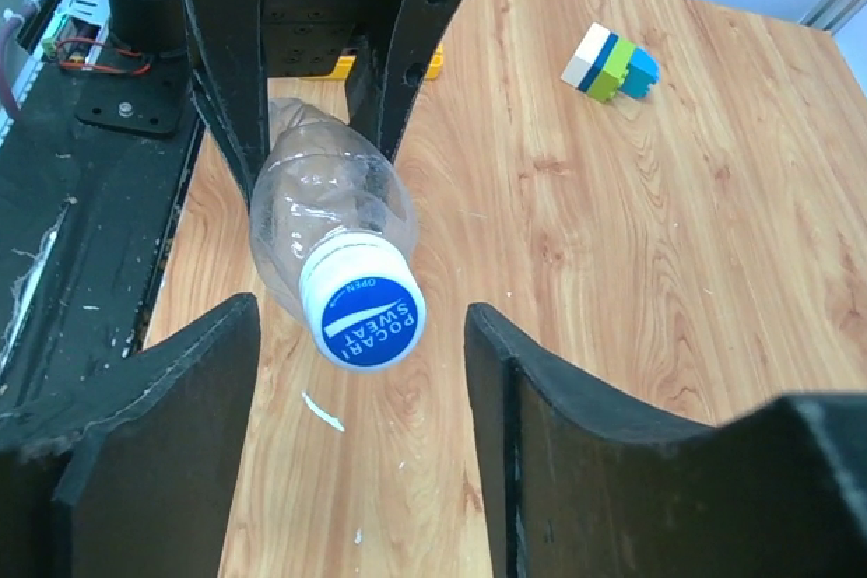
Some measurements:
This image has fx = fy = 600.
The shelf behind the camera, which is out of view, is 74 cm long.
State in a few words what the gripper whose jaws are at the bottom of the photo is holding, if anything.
Nothing, its jaws are open
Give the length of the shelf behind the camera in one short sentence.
The shelf behind the camera is 74 cm long.
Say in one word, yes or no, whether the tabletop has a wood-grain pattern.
Yes
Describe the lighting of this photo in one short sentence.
The scene is brightly and fairly evenly lit.
